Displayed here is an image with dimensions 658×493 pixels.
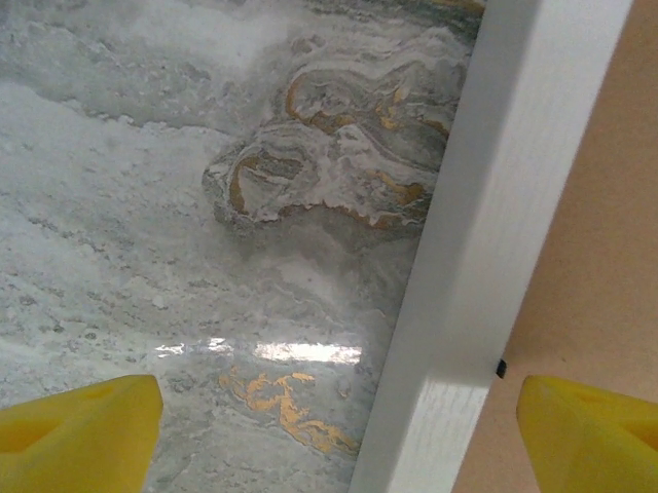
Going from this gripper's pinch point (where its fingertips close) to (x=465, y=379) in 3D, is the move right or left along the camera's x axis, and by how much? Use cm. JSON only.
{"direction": "right", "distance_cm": 3.0}

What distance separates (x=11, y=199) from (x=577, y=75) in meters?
0.130

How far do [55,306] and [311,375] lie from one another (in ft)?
0.236

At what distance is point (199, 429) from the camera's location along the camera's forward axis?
121 millimetres

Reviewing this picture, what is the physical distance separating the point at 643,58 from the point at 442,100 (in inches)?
2.17

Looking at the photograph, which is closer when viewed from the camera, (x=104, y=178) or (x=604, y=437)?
(x=604, y=437)

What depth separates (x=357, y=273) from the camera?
0.369ft

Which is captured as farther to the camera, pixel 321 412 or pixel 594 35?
pixel 321 412

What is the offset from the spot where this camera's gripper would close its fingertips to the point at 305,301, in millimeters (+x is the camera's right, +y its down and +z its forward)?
(-9, -20, 20)

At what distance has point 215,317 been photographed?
4.38 inches

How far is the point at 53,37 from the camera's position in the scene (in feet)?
0.288

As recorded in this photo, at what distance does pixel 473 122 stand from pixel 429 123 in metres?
0.013

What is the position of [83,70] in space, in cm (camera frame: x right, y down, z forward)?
(-5.7, -4.0, 9.0)

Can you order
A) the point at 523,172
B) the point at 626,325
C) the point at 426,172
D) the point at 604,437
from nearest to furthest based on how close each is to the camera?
the point at 604,437
the point at 523,172
the point at 426,172
the point at 626,325

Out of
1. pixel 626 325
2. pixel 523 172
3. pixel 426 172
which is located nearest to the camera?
pixel 523 172

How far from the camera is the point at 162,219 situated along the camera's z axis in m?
0.102

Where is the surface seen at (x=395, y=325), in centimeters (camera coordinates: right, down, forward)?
(1.8, 2.3, 11.9)

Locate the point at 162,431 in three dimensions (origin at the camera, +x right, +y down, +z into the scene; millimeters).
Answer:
(-51, 55, 120)

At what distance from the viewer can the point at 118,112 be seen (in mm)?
93

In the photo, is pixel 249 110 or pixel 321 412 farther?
pixel 321 412

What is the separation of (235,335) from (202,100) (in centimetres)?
6.3

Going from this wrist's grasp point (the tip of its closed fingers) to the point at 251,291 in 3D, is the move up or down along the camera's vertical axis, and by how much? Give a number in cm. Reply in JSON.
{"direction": "up", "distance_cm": 2.3}

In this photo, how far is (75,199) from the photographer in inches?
3.85

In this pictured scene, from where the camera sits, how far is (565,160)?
0.084m

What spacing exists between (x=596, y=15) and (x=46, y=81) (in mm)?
117

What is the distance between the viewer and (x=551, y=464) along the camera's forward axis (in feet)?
0.262

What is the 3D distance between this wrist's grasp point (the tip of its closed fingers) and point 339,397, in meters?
0.033
